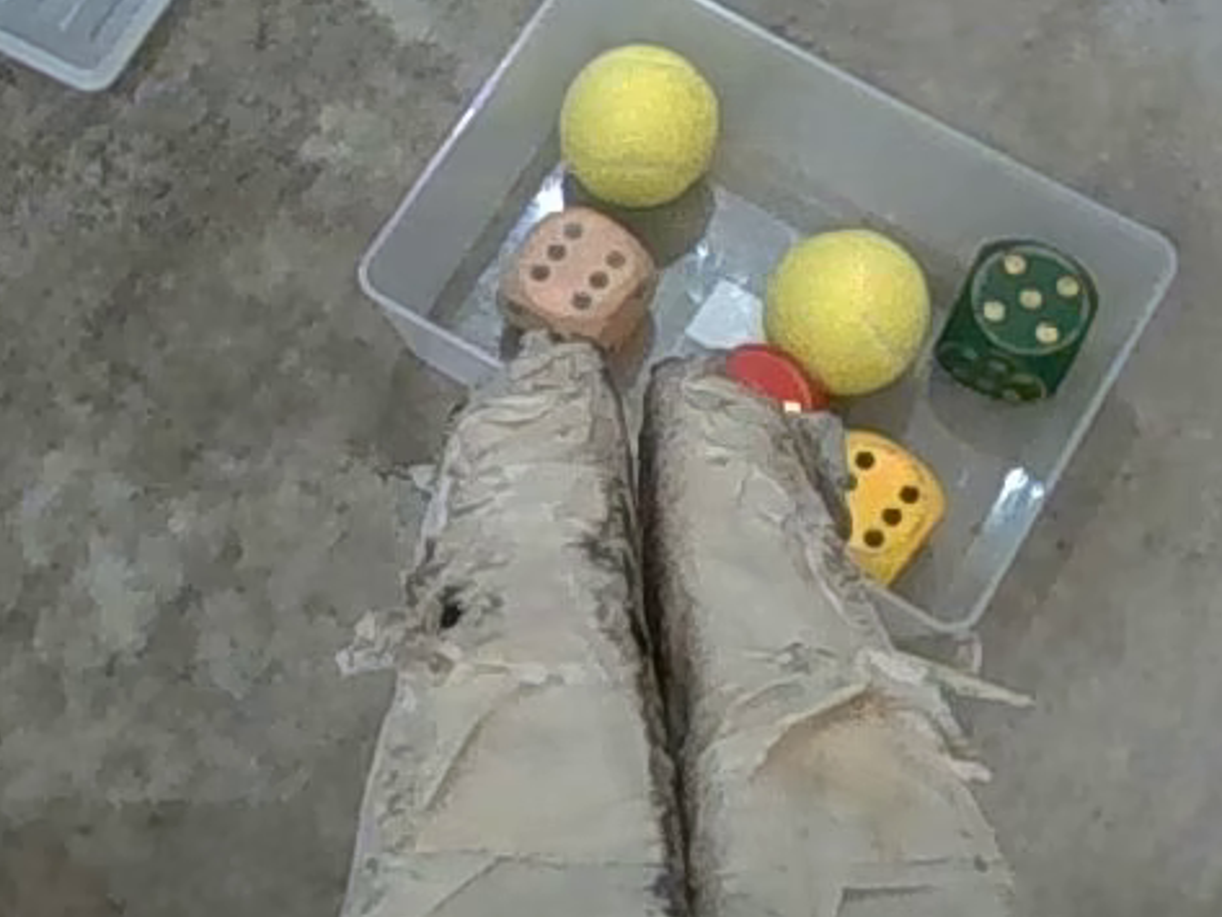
> For my lab report, what is the width of the tennis ball located at (644, 104)?
1: 0.01 meters
2: 0.04 meters
3: 0.02 meters
4: 0.06 meters
4
> the dark green die broader than 0.039 meters
1: Yes
2: No
1
> How distant is the dark green die located at (1024, 311) from the tennis ball located at (644, 104)?
1: 0.04 meters
2: 0.02 meters
3: 0.17 meters
4: 0.08 meters
3
> Distance of the tennis ball located at (644, 104) from the lens?
1: 0.30 meters
2: 0.65 meters
2
